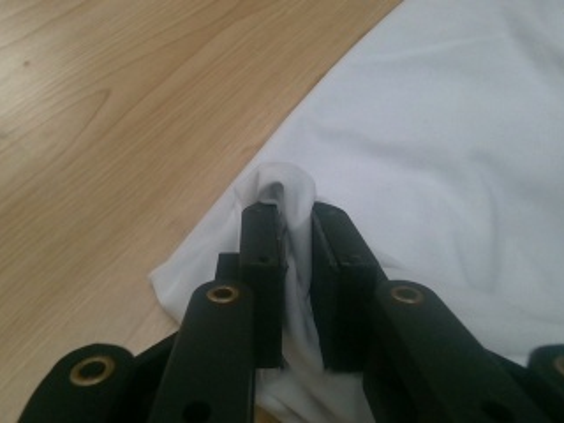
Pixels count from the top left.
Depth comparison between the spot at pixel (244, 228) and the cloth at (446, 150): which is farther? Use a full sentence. When the spot at pixel (244, 228) and the cloth at (446, 150) are compared by camera distance, the farther is the cloth at (446, 150).
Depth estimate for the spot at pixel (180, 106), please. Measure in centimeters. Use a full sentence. The spot at pixel (180, 106) lies at roughly 14.6cm from the camera.
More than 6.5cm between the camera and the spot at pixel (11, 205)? yes
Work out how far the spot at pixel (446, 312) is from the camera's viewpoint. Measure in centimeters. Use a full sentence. The estimated depth of the spot at pixel (446, 312) from the camera is 6.7cm.
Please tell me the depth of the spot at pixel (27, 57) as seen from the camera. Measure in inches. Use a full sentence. The spot at pixel (27, 57) has a depth from the camera of 5.9in.
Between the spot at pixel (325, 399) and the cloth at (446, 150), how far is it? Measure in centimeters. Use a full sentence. Between the cloth at (446, 150) and the spot at pixel (325, 399), the distance is 9.6cm.
